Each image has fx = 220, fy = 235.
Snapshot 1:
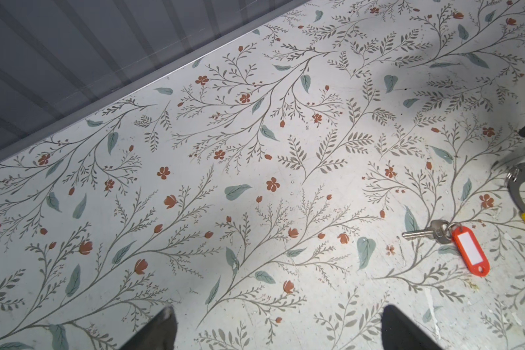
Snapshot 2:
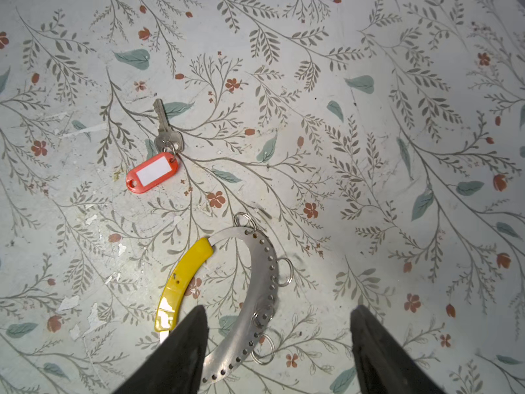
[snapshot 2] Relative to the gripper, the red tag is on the left.
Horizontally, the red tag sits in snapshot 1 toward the right.
